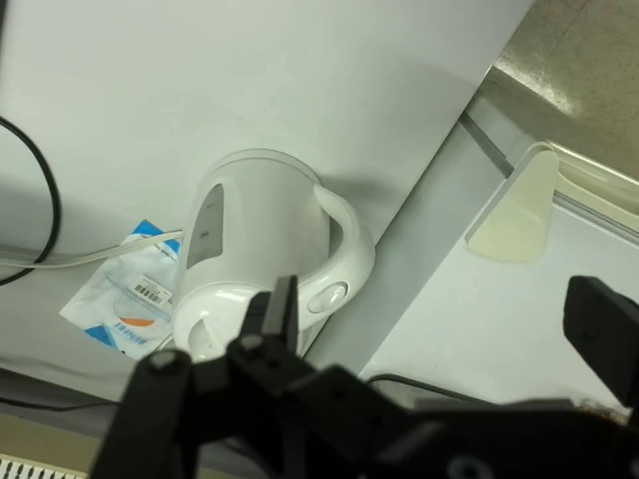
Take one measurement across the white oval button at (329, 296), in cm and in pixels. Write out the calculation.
True size: about 3.6 cm
Opposite edges: (309, 310), (347, 285)
Size in the image = sqrt((347 - 309)^2 + (310 - 285)^2) = 45 px
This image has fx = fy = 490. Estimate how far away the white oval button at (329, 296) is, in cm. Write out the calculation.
Distance = focal length * true size / size in the image = 490 * 3.6 / 45 = 39.2 cm
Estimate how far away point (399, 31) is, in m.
0.501
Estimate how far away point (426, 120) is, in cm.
54.6
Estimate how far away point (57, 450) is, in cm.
60.4
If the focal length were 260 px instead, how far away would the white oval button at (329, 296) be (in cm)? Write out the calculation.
Distance = focal length * true size / size in the image = 260 * 3.6 / 45 = 20.8 cm
